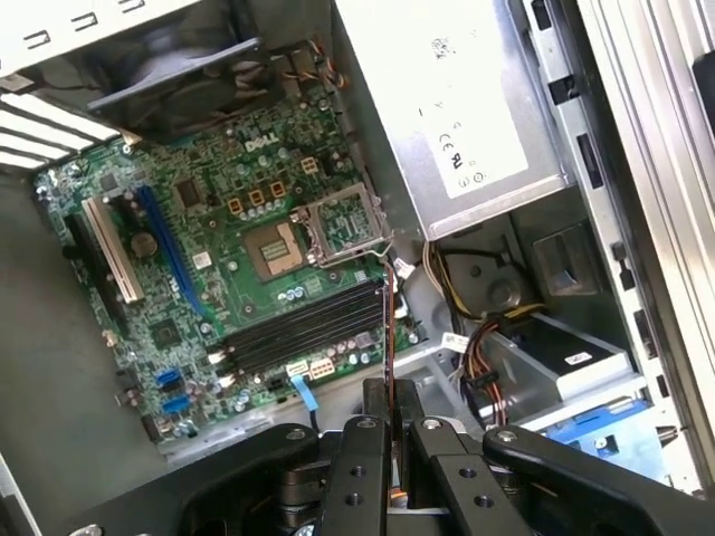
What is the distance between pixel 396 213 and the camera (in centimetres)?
29.0

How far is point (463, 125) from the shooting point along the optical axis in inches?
8.52

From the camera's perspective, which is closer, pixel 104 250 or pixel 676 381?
pixel 676 381

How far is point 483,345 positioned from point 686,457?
161mm

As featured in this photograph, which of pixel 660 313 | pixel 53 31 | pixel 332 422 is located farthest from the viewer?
pixel 332 422

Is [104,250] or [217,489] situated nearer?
[217,489]

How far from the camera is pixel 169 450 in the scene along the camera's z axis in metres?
0.38

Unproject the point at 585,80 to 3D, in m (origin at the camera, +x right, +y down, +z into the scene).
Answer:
(0.107, -0.090, 0.205)

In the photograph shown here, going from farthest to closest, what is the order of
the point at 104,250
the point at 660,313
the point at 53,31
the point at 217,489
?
the point at 104,250, the point at 660,313, the point at 53,31, the point at 217,489

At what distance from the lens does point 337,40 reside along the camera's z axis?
0.790 ft

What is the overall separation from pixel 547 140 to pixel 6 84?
26.0 cm

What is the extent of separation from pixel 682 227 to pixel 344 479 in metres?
0.42

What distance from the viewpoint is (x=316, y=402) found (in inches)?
15.35

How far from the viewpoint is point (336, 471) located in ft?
0.30

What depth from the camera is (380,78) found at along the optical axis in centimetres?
21.3

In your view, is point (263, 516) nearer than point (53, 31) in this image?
Yes

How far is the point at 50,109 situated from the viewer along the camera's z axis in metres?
0.26

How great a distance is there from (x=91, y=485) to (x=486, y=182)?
1.038 ft

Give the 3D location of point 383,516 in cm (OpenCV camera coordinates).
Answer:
(0.4, 4.3, 7.8)

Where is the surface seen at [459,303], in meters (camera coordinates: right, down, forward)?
(0.085, 0.025, 0.370)

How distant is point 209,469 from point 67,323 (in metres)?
0.30

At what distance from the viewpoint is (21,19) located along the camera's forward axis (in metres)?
0.19

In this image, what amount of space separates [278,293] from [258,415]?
4.45 inches
